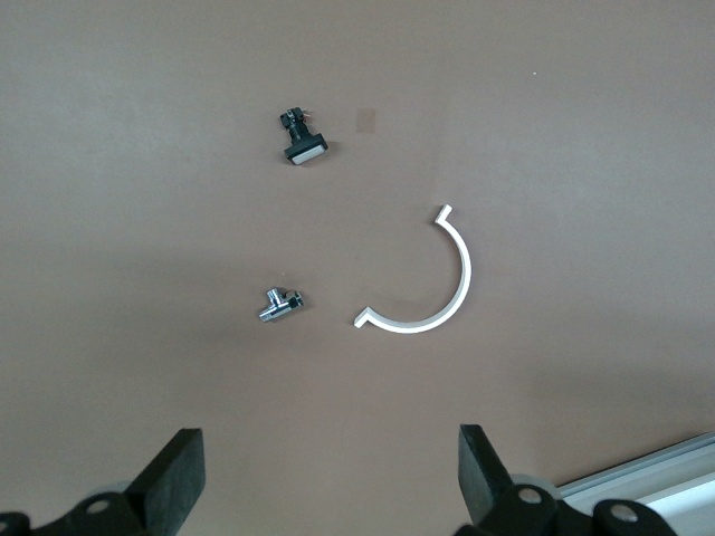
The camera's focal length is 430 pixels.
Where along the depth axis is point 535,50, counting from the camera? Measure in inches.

Point 535,50 sits about 20.8 inches away.

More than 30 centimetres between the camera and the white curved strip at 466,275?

Yes

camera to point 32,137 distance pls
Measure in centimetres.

The depth is 56.5 centimetres.

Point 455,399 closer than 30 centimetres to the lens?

No

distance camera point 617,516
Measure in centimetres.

Close to 9.4 centimetres.

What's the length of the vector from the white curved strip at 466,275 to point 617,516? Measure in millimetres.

Roughly 475 millimetres in a straight line.

